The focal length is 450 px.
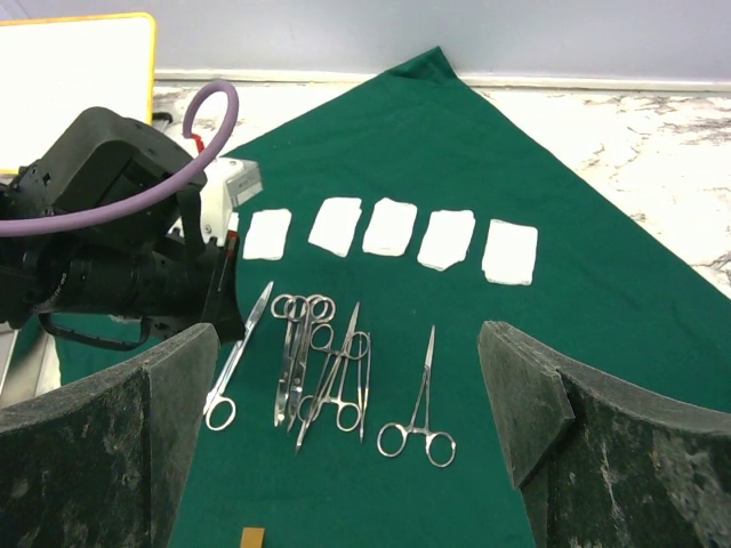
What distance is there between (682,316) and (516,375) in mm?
372

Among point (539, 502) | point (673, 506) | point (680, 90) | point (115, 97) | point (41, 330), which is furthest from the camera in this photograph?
point (115, 97)

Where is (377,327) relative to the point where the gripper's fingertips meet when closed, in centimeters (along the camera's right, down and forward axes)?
(1.7, 3.2, 29.4)

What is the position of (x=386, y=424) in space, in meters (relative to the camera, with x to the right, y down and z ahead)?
(0.017, 0.130, 0.395)

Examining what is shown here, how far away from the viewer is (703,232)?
43.8 cm

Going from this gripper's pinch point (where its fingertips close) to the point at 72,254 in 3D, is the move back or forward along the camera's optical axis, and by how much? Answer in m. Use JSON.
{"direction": "forward", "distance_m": 0.105}

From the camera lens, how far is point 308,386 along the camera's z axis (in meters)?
0.424

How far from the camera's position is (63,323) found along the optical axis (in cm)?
50.7

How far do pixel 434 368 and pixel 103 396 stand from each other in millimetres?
352

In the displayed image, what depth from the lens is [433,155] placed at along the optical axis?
54.3cm

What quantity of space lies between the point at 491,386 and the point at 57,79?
0.722m

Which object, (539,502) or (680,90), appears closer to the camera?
(539,502)

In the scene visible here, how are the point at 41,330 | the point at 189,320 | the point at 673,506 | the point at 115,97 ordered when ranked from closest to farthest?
1. the point at 673,506
2. the point at 189,320
3. the point at 41,330
4. the point at 115,97

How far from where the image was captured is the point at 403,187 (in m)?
0.525

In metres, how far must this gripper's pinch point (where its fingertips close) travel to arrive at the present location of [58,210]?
0.183

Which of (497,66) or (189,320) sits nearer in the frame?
(189,320)

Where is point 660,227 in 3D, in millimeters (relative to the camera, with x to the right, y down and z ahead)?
(295, -49, 448)

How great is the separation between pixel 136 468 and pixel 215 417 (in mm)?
357

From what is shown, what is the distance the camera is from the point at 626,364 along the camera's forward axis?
38.5cm

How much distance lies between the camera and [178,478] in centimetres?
11.7

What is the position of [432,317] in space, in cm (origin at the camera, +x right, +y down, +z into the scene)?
(6.3, 4.1, 43.8)

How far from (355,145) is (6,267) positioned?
1.367ft

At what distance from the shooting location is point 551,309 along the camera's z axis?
0.422 m

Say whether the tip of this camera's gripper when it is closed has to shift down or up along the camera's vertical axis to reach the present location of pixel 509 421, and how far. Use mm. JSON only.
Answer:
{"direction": "down", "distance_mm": 21}

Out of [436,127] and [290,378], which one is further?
[436,127]

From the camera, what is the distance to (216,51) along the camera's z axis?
69.1 centimetres

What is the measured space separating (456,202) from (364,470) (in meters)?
0.294
